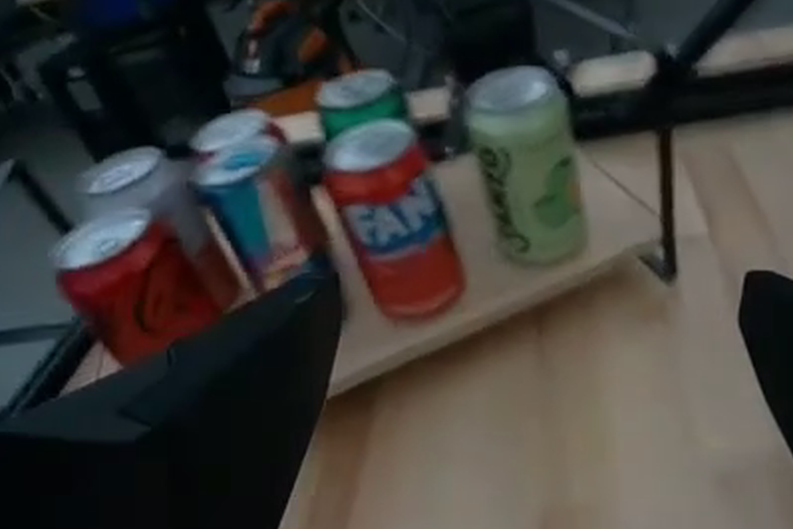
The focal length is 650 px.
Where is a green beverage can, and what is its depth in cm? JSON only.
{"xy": [517, 106], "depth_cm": 38.5}
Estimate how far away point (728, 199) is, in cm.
53.9
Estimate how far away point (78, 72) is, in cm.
284.2
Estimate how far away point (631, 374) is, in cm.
41.5
